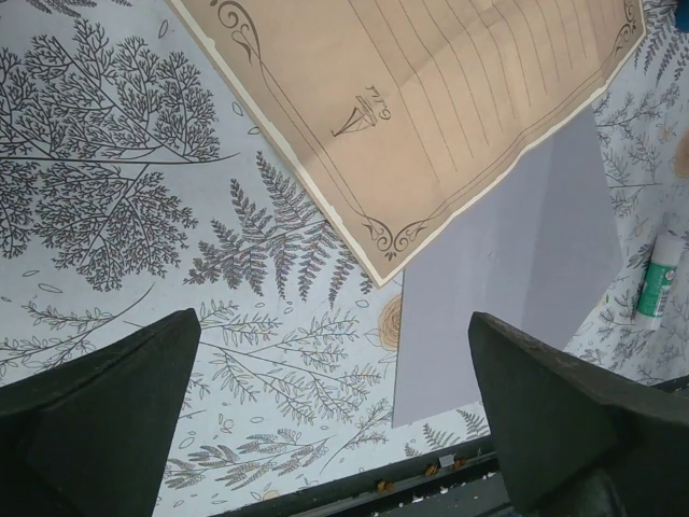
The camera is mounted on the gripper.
need distance point (95,439) to point (688,139)
(in cm) Format: JSON Answer: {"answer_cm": 45.4}
need distance point (545,447) to point (401,224)
(in cm) Format: JSON Answer: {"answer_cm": 18.2}
need distance point (12,404) to point (290,254)
(in cm) Format: JSON Answer: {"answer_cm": 17.4}
point (12,404) or point (572,168) nearer to camera
Format: JSON Answer: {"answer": "point (12,404)"}
From the camera, how far is point (545,447), in cm? Format: JSON Answer: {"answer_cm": 9.5}
please estimate depth for point (688,139)
(in cm) Format: JSON Answer: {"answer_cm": 37.5}
What's the additional depth of point (401,224) compared with point (95,439), in cm? Format: JSON Answer: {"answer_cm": 18.1}
i need the depth for point (290,254)
(in cm) Format: JSON Answer: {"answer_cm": 24.1}
